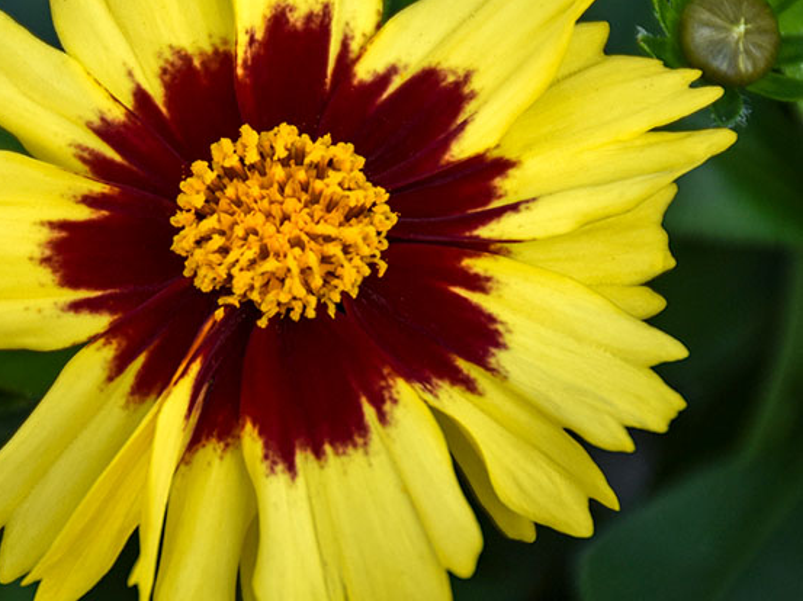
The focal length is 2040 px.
1. Measure the width of the flower disc florets from the image.
Roughly 0.5 inches.
2. From this vantage point, how far off is the coreopsis flower at [294, 241]?
Around 4.8 inches.
3. Tell me the distance from the camera to the flower disc florets.
It's about 4.8 inches away.
